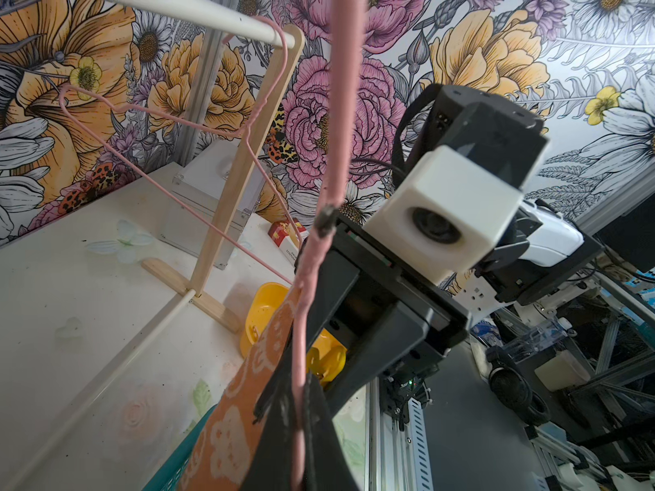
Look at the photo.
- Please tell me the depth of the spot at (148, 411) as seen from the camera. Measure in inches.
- It's about 15.0 in away.
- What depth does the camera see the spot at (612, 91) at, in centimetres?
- Maybe 63.9 cm.
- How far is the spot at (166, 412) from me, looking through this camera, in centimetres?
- Around 39.2 cm.
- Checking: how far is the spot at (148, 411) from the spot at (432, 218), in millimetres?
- The distance is about 469 mm.
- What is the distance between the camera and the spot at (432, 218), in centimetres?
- Looks like 9.9 cm.
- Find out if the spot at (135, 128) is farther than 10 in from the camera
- Yes
